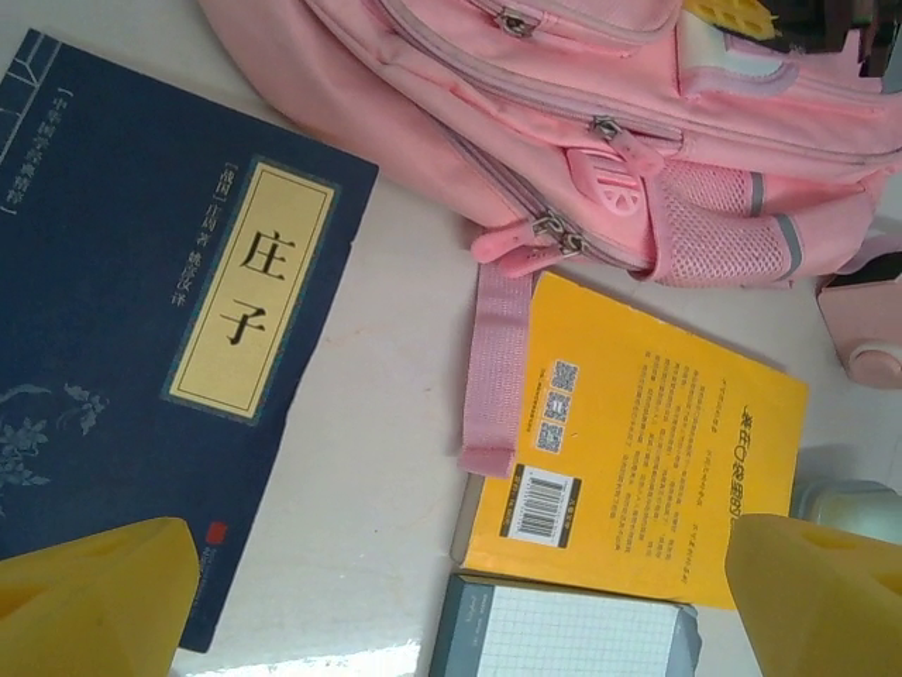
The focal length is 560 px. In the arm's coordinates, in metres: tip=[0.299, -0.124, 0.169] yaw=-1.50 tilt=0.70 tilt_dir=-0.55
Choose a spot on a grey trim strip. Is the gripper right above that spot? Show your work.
Grey trim strip: pixel (787, 226)
Spot straight below the gripper: (298, 457)
Error right in the image ≈ 0.243 m
Error up in the image ≈ 0.113 m
Image right, in the arm's axes = (cos(yaw), sin(yaw)) = (cos(-1.50), sin(-1.50)) = (0.071, -0.997)
Image up, in the arm's axes = (-sin(yaw), cos(yaw)) = (0.997, 0.071)
Move = error right · image right + error up · image up = 0.243 · (0.071, -0.997) + 0.113 · (0.997, 0.071) = (0.130, -0.234) m
Target = tip + move = (0.299, -0.124) + (0.130, -0.234) = (0.429, -0.358) m
Length of the move = √(0.130² + (-0.234)²) = 0.268 m
Lined up (within 0.02 m)? 0.268 ≥ 0.02, so no
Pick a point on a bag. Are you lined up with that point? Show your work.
Bag: pixel (540, 116)
Spot straight below the gripper: (298, 457)
Error right in the image ≈ 0.091 m
Error up in the image ≈ 0.145 m
Image right, in the arm's axes = (cos(yaw), sin(yaw)) = (cos(-1.50), sin(-1.50)) = (0.071, -0.997)
Image up, in the arm's axes = (-sin(yaw), cos(yaw)) = (0.997, 0.071)
Move = error right · image right + error up · image up = 0.091 · (0.071, -0.997) + 0.145 · (0.997, 0.071) = (0.151, -0.080) m
Target = tip + move = (0.299, -0.124) + (0.151, -0.080) = (0.450, -0.204) m
Length of the move = √(0.151² + (-0.080)²) = 0.171 m
Lined up (within 0.02 m)? 0.171 ≥ 0.02, so no
